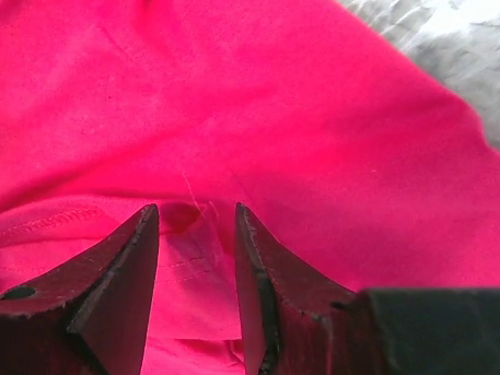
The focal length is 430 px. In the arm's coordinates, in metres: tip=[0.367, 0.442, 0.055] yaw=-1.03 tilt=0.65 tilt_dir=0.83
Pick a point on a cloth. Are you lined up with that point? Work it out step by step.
Cloth: pixel (121, 56)
Spot straight below the gripper: (206, 199)
Gap right in the picture ≈ -0.029 m
Gap up in the picture ≈ 0.053 m
Picture right, in the arm's axes = (cos(yaw), sin(yaw)) = (cos(-1.03), sin(-1.03)) = (0.515, -0.857)
Picture up, in the arm's axes = (-sin(yaw), cos(yaw)) = (0.857, 0.515)
Move = gap right * picture right + gap up * picture up = -0.029 * (0.515, -0.857) + 0.053 * (0.857, 0.515) = (0.030, 0.052) m
New position = tip + move = (0.367, 0.442) + (0.030, 0.052) = (0.397, 0.494) m
Distance to move = sqrt(0.030^2 + 0.052^2) = 0.060 m
Lined up (within 0.02 m)? 0.060 >= 0.02, so no
